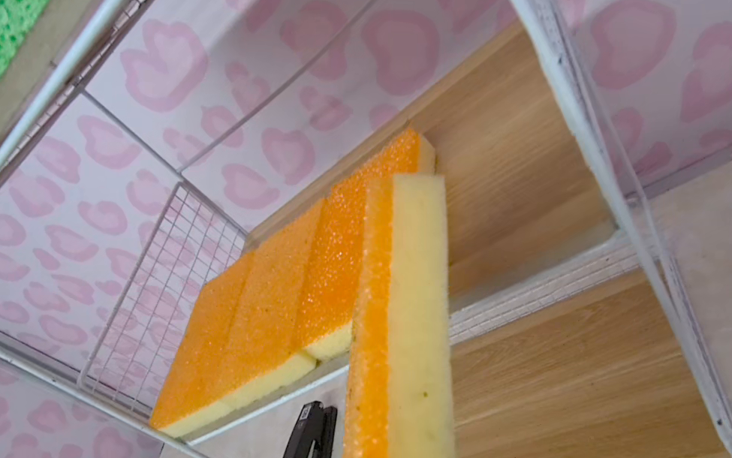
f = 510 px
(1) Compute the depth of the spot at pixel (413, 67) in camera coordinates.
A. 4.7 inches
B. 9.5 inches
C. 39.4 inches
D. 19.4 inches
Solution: D.
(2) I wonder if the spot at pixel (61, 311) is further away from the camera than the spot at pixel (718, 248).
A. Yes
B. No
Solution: A.
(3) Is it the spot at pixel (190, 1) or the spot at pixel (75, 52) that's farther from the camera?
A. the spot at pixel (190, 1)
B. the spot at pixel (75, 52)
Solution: A.
